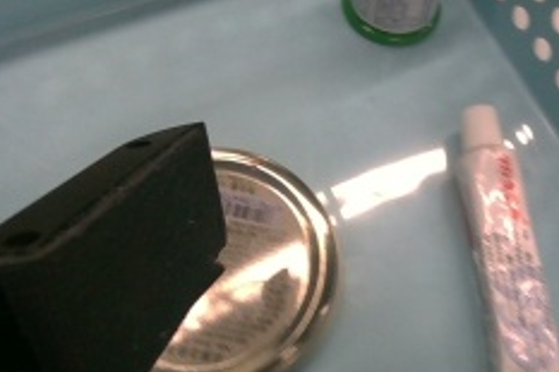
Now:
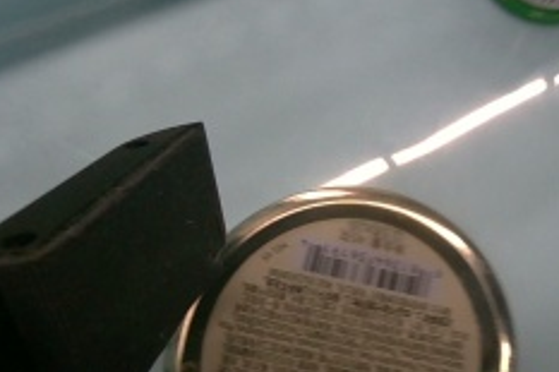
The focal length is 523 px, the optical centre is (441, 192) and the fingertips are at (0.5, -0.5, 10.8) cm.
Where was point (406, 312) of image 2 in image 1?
[253, 234]
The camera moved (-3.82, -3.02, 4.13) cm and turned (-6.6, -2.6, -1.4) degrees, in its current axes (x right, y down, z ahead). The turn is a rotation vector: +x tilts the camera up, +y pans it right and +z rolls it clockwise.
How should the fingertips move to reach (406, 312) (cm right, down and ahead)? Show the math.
Same point in image 1: (253, 234)
Lens distortion: small
Corrected for the turn = (253, 234) rotated by (6.6, 2.6, 1.4) degrees = (280, 169)
Parallax in y = 169 - 312 = -143 px
Pixels from centre = 169 - 192 = -23 px
Depth = (focal length * move down - pixels from centre * move ahead) / parallax = (523 * (-3.02) - (-23) * 4.13) / (-143) = (-1579.46 - (-94.99)) / (-143) = -1484.47 / (-143) = 10.4 cm
Right of the camera = (x - centre x) * depth / focal length = (406 - 441) * 10.4 / 523 = -0.7 cm
Down from the camera = (y - centre y) * depth / focal length = (312 - 192) * 10.4 / 523 = 2.4 cm
Offset = (right, down, depth) - fingertips = (-0.7, 2.4, 10.4) - (0.5, -0.5, 10.8) = (-1.2, 2.9, -0.4) cm
Between the fingers? no
